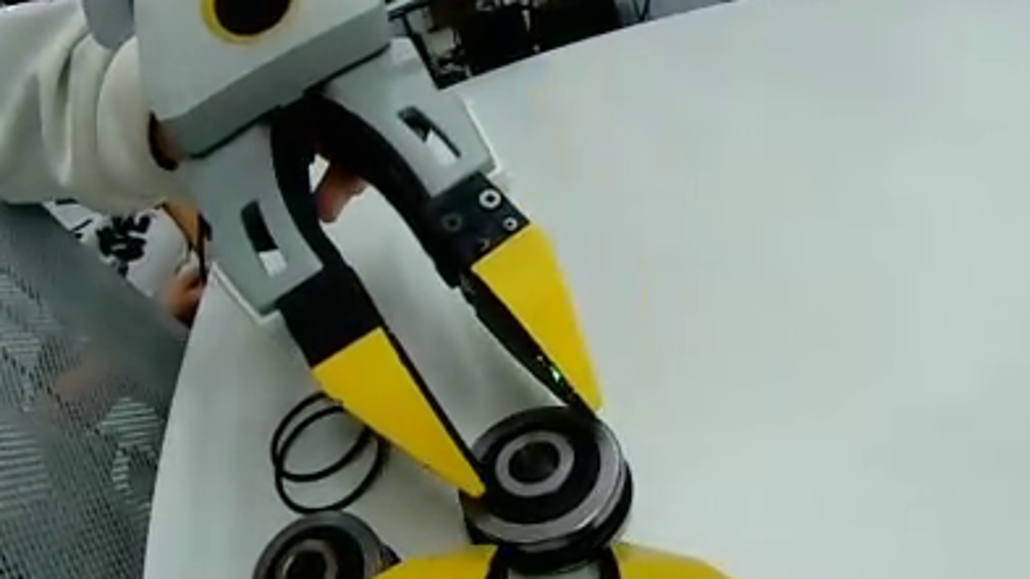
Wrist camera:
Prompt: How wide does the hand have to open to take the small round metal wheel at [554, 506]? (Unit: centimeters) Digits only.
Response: 3.4

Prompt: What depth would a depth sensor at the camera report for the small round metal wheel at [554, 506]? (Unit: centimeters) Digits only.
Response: 11.9

